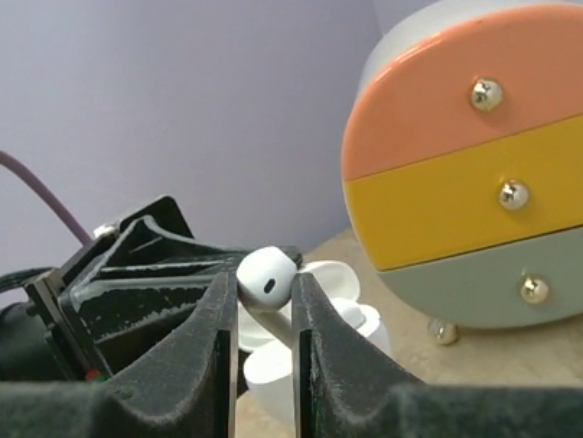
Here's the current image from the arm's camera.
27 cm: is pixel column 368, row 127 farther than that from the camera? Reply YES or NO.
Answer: YES
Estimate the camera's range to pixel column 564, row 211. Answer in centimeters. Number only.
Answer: 39.8
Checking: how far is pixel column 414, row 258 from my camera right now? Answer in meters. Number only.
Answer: 0.435
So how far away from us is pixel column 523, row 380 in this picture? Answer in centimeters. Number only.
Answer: 42.5
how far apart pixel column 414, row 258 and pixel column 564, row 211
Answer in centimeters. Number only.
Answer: 10.8
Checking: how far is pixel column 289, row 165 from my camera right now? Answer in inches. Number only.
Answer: 29.2
